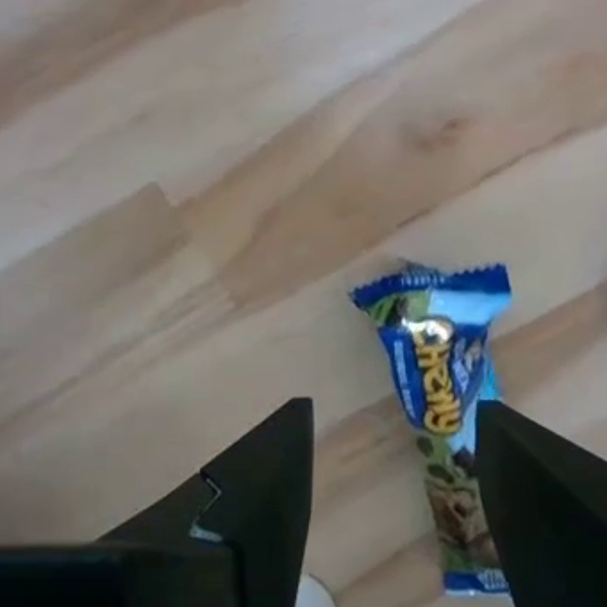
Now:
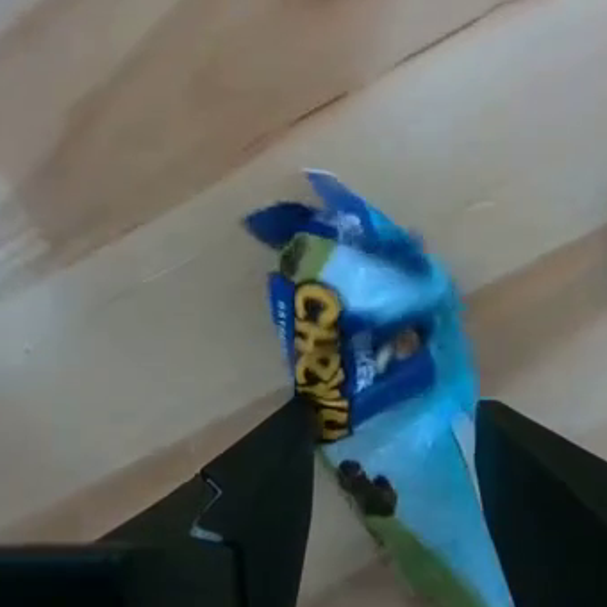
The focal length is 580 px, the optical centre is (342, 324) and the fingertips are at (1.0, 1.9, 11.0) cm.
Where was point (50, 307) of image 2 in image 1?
[229, 348]
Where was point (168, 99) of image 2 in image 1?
[321, 212]
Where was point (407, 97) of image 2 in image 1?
[474, 207]
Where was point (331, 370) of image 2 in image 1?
[445, 379]
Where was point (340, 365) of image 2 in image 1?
[448, 375]
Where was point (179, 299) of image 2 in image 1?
[311, 342]
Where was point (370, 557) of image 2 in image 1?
[430, 527]
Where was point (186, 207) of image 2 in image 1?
[322, 282]
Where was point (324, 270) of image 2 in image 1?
[430, 309]
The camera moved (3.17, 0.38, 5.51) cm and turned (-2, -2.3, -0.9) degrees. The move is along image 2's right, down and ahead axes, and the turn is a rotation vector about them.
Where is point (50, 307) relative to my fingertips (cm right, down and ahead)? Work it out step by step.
Same point in image 1: (229, 348)
Lens distortion: small
With the camera's turn undone = (229, 348) rotated by (2, 2.3, 0.9) degrees = (253, 326)
Shift in x = 253 - 50 = 203 px
Pixels from centre = 253 - 342 = -89 px
Depth = (focal length * move right - pixels from centre * move ahead) / shift = (580 * 3.17 - (-89) * 5.51) / 203 = (1838.6 - (-490.39)) / 203 = 2328.99 / 203 = 11.5 cm
Right of the camera = (x - centre x) * depth / focal length = (50 - 342) * 11.5 / 580 = -5.8 cm
Down from the camera = (y - centre y) * depth / focal length = (307 - 324) * 11.5 / 580 = -0.3 cm
From the fingertips = (right, down, depth) - fingertips = (-5.8, -0.3, 11.5) - (1.0, 1.9, 11.0) = (-6.8, -2.2, 0.5) cm
Between the fingers? no
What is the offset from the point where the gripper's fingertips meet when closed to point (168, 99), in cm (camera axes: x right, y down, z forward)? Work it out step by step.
Same point in image 1: (321, 212)
Lens distortion: small
With the camera's turn undone = (321, 212) rotated by (2, 2.3, 0.9) degrees = (346, 191)
Shift in x = 346 - 168 = 178 px
Pixels from centre = 346 - 342 = 4 px
Depth = (focal length * move right - pixels from centre * move ahead) / shift = (580 * 3.17 - 4 * 5.51) / 178 = (1838.6 - 22.04) / 178 = 1816.56 / 178 = 10.2 cm
Right of the camera = (x - centre x) * depth / focal length = (168 - 342) * 10.2 / 580 = -3.1 cm
Down from the camera = (y - centre y) * depth / focal length = (99 - 324) * 10.2 / 580 = -4.0 cm
From the fingertips = (right, down, depth) - fingertips = (-3.1, -4.0, 10.2) - (1.0, 1.9, 11.0) = (-4.1, -5.9, -0.8) cm
Between the fingers? no
